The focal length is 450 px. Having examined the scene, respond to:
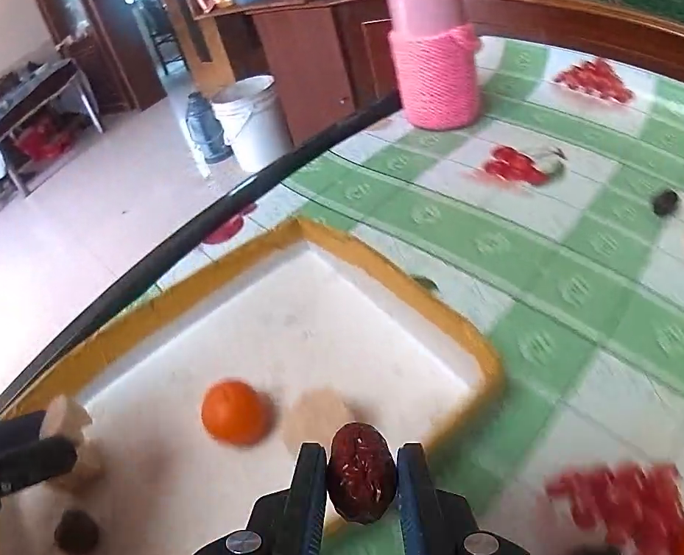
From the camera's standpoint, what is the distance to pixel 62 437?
0.164 meters

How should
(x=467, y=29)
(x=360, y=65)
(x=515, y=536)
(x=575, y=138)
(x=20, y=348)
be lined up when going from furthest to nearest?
(x=20, y=348), (x=360, y=65), (x=575, y=138), (x=467, y=29), (x=515, y=536)

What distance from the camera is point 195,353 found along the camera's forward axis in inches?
11.12

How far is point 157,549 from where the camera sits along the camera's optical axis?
7.55 inches

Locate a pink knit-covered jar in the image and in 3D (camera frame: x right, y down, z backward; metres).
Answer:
(433, 61), at (0.079, -0.196, -0.367)

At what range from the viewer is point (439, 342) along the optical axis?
0.228m

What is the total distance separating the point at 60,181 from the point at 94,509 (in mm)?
3305

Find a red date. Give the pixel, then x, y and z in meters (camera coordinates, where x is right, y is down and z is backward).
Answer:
(360, 482), at (0.005, 0.054, -0.110)

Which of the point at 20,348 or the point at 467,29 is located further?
the point at 20,348

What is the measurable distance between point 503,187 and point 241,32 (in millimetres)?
1937

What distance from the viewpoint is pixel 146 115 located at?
10.419 feet

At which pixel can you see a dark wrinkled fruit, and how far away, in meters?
[76,530], 0.188 meters

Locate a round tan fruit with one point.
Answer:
(69, 419)

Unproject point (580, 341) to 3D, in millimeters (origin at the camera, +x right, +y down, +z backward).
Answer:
(135, 33, -229)

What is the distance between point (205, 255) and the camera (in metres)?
0.356

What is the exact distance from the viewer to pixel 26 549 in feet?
0.645

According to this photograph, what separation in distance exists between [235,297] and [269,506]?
231 millimetres

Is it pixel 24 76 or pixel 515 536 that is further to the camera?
pixel 24 76

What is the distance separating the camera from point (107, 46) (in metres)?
2.915

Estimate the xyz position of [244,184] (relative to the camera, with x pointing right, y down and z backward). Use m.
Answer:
(-0.088, -0.086, -0.400)

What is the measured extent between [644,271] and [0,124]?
12.039 ft
